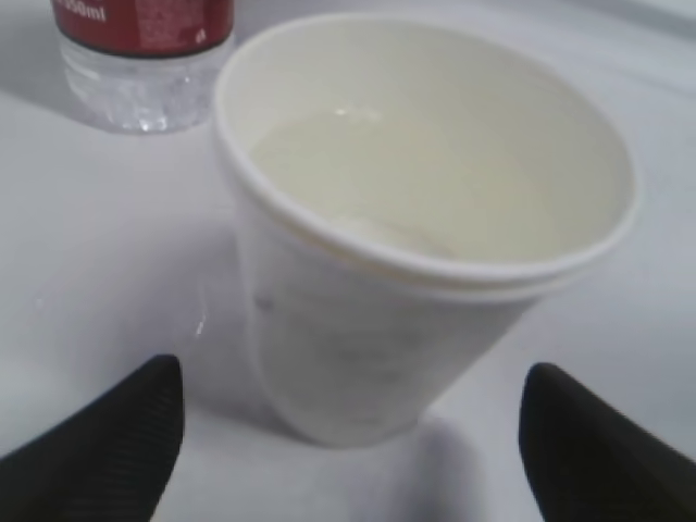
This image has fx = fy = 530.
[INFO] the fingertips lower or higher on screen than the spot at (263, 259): lower
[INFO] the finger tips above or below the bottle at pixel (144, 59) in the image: below
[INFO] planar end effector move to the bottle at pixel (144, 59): 7.6 centimetres to the left and 6.8 centimetres up
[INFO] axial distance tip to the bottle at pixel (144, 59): 10.3 centimetres
